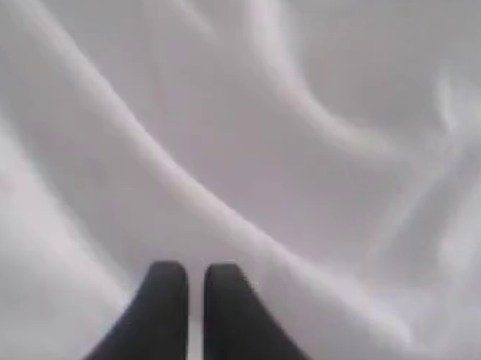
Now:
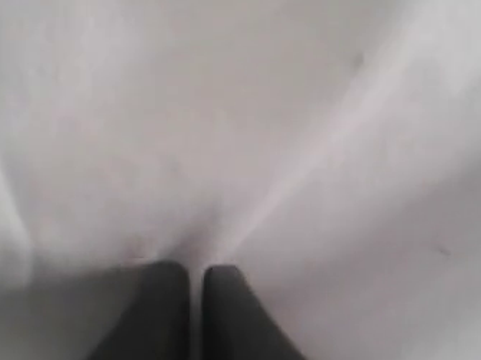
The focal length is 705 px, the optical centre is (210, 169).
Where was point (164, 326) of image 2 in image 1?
on the gripper
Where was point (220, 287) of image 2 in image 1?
on the gripper
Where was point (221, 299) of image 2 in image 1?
on the gripper
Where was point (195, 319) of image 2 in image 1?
on the gripper
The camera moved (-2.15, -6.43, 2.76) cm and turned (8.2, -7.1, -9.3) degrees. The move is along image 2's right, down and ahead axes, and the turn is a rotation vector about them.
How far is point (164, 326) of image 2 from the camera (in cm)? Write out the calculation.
Same point in image 1: it moves with the camera, so can't triangulate
Depth by eye: about 9.2 cm
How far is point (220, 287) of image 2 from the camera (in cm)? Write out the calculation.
Same point in image 1: it moves with the camera, so can't triangulate
Depth by eye: about 10.5 cm
